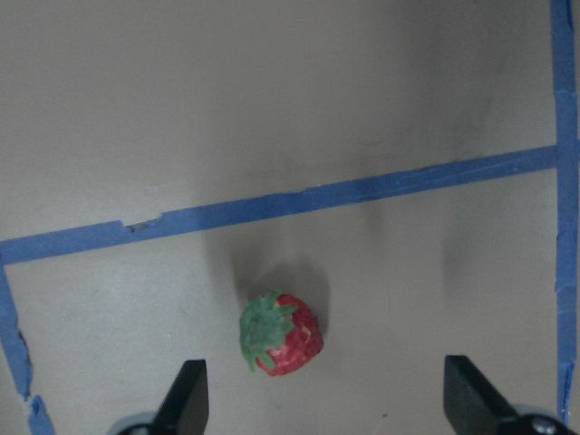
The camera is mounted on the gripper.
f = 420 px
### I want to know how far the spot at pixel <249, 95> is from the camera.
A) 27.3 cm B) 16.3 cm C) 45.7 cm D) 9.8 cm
B) 16.3 cm

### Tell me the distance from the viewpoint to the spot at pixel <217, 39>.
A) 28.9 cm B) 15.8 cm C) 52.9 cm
B) 15.8 cm

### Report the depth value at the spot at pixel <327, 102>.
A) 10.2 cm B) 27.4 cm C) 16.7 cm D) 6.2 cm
C) 16.7 cm

